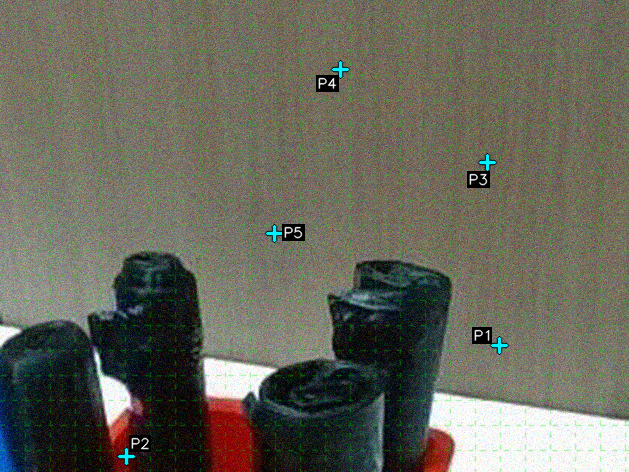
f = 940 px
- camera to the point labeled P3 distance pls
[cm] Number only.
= 58.7
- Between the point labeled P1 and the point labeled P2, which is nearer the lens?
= point labeled P2
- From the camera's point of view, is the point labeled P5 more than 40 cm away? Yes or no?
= Yes.
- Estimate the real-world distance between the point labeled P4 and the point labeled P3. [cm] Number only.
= 11.1
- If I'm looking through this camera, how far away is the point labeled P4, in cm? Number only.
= 60.1
